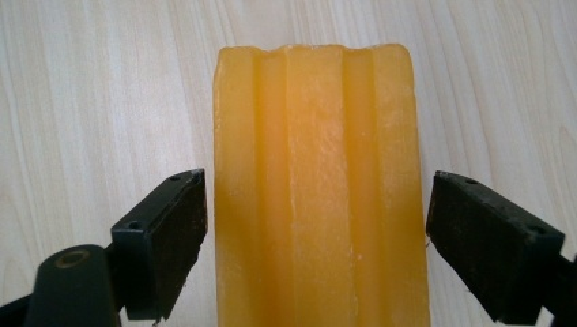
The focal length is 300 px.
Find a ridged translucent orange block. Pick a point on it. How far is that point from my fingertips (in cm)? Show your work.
Where the fingertips would meet: pixel (311, 180), depth ≈ 11.2 cm
Ridged translucent orange block: pixel (321, 263), depth ≈ 9.8 cm
Forward = object depth − fingertip depth = 9.8 − 11.2 = -1.4 cm
Right of the fingertips ≈ 0.2 cm
Down from the fingertips ≈ 2.7 cm
Straight-line distance = √(forward² + right² + down²) = √((-1.4)² + 0.2² + 2.7²) = 3.0 cm
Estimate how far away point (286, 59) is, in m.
0.104
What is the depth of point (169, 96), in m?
0.187
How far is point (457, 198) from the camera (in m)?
0.082
